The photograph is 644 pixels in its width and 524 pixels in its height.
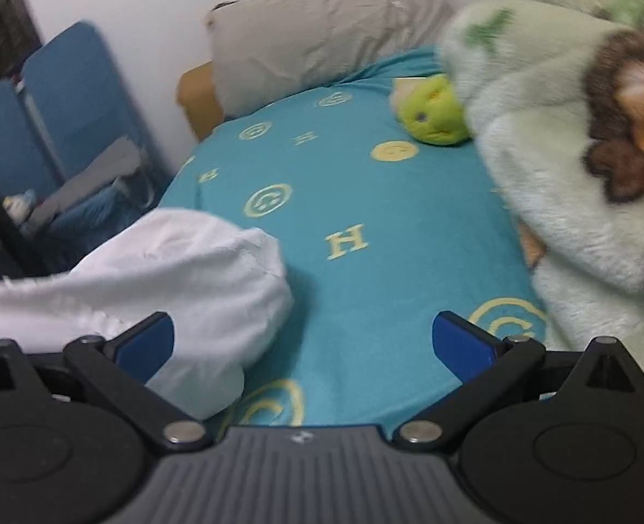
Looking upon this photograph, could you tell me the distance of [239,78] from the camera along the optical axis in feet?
3.272

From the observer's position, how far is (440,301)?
335mm

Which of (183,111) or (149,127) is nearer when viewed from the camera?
(183,111)

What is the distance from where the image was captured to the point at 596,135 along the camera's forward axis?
17.3cm

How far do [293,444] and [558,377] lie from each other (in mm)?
66

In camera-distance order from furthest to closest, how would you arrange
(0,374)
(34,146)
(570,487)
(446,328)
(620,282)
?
(34,146) > (620,282) > (446,328) > (0,374) > (570,487)

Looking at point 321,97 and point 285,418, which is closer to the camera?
point 285,418

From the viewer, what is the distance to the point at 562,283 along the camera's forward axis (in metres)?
0.206

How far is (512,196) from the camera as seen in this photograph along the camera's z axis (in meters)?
0.232

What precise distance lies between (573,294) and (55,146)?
1.547m

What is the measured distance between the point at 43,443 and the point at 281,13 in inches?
44.22

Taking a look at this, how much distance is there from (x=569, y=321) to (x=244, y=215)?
472 millimetres

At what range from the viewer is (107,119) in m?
1.178

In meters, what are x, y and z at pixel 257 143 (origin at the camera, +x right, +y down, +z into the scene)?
(-0.137, -0.251, 0.826)

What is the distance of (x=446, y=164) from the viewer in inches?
20.58

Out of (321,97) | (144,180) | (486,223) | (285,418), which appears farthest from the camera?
(144,180)

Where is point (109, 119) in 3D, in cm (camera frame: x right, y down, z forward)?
(-72.6, -47.4, 117.9)

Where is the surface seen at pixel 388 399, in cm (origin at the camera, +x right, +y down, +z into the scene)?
(4.8, 9.9, 27.5)

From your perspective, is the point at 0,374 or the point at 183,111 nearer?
the point at 0,374

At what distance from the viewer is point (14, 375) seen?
65 millimetres

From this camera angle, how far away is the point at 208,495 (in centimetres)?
4.5

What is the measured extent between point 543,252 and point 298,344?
213 mm

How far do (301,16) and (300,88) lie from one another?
7.93 inches
